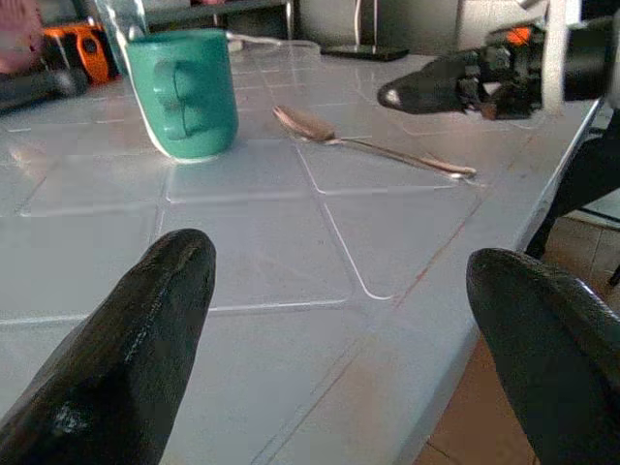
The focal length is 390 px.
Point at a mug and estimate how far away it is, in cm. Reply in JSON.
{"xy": [179, 68], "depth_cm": 27.4}
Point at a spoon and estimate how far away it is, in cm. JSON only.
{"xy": [302, 123], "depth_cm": 35.2}
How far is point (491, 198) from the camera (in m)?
0.264
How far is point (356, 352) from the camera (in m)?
0.165
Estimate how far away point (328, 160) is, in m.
0.320
